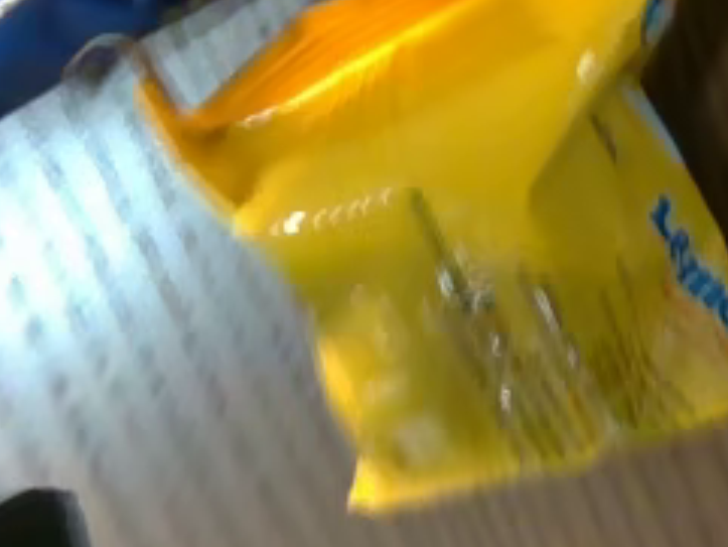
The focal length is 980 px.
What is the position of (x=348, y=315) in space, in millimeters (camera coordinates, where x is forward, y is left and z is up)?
(101, 1, -4)

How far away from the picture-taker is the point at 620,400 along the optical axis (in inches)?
4.17

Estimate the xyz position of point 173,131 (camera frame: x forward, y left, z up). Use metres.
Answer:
(0.104, 0.019, 0.015)

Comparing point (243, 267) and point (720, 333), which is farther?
point (243, 267)

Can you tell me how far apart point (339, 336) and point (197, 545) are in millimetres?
78

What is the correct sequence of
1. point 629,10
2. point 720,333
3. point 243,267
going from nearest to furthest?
point 629,10 < point 720,333 < point 243,267

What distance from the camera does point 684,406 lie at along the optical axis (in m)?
0.110

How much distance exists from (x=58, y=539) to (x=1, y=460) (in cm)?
7.2

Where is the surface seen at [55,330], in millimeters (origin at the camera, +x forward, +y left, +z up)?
(156, 45, -8)

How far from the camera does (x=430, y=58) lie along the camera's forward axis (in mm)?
93

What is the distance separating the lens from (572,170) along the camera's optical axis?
95 millimetres

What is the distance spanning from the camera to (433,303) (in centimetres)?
9.9

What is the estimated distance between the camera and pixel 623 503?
5.80 inches

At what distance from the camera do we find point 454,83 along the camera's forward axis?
92 mm

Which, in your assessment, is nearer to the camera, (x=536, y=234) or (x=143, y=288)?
(x=536, y=234)

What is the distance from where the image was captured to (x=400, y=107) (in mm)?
93

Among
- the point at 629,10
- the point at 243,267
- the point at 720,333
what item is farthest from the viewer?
the point at 243,267

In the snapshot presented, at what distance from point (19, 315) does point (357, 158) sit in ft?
0.267

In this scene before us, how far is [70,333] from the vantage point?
0.156 metres

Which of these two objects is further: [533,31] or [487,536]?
[487,536]

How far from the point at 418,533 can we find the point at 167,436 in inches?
1.63

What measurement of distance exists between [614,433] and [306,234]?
42 millimetres

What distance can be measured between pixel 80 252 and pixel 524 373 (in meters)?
0.075
